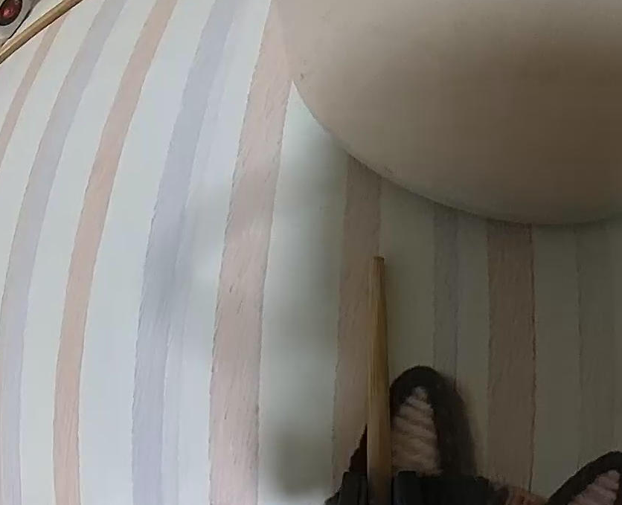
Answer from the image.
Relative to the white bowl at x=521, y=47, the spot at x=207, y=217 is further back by three inches.
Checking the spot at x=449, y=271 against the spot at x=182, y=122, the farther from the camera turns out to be the spot at x=182, y=122.
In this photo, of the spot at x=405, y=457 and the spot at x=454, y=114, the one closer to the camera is the spot at x=454, y=114.
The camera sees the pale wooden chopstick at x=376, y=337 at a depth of five inches.
